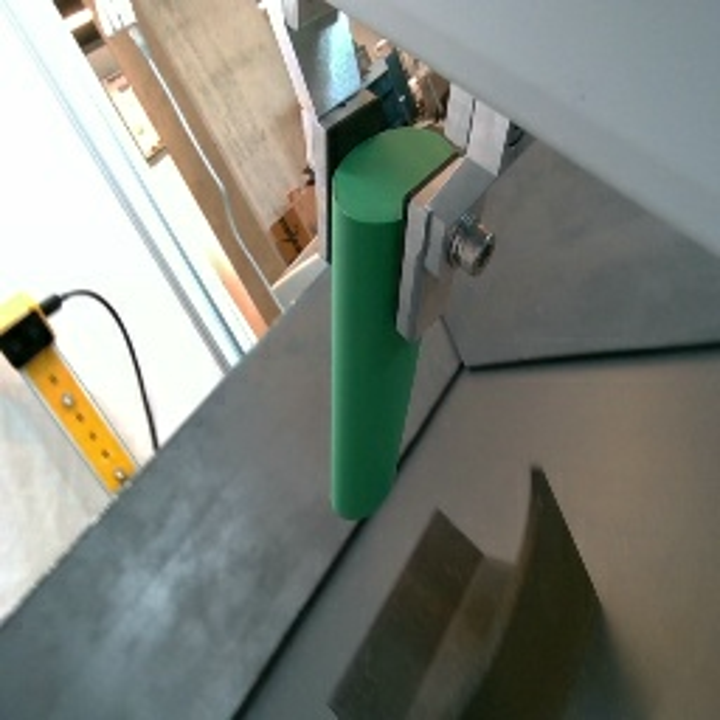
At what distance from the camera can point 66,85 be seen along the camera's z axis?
1.645 ft

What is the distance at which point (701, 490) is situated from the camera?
245mm

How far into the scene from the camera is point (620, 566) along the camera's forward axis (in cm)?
24.7

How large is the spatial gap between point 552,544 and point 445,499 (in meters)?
0.161

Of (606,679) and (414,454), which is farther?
(414,454)

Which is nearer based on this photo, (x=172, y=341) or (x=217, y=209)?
(x=172, y=341)

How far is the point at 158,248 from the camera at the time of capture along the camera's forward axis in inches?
21.21

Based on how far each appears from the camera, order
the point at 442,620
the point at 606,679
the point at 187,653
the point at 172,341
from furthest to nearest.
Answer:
the point at 172,341, the point at 187,653, the point at 442,620, the point at 606,679

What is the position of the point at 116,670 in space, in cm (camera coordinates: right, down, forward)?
(-19.6, 19.3, 36.4)

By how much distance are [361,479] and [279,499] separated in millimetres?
258

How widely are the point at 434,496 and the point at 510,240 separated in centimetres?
21.8

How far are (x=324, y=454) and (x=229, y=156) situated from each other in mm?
2582

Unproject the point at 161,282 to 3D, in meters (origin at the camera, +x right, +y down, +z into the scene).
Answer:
(-0.240, -0.076, 0.554)

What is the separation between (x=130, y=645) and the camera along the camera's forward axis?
0.374m

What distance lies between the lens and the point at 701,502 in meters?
0.241

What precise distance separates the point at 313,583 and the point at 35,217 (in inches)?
17.08

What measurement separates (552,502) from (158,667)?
330 mm

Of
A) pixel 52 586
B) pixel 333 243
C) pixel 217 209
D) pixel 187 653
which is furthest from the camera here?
pixel 217 209

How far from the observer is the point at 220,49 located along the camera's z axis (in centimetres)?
282.6

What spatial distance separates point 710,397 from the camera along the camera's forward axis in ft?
0.923

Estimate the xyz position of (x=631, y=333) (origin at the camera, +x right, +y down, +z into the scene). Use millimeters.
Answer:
(223, -18, 348)

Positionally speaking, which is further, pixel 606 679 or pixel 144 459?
pixel 144 459

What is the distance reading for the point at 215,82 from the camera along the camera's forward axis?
275.3 cm
